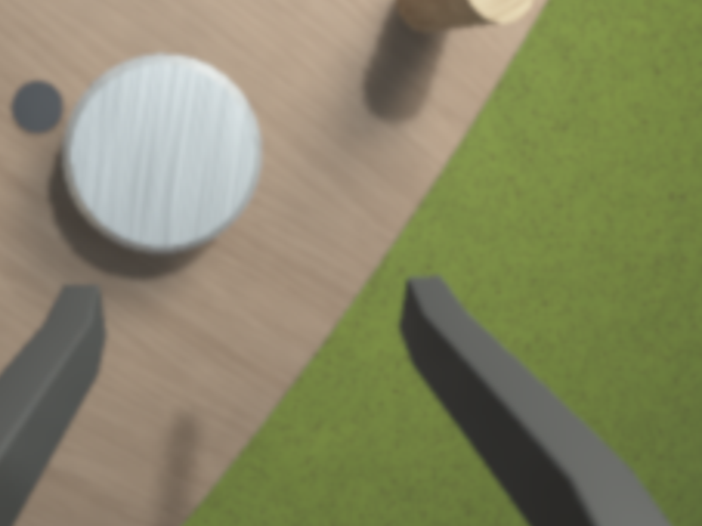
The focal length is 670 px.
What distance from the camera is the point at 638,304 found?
1.297 metres

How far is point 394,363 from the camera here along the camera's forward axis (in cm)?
114.3

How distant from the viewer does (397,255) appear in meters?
1.090

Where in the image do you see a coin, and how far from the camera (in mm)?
(38,106), 272 mm

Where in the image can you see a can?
(162,153)

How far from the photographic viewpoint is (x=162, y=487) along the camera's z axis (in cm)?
34.4

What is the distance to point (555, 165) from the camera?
1.145 metres

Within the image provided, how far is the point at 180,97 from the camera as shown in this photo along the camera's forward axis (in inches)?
10.26

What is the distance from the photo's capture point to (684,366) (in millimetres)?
1399
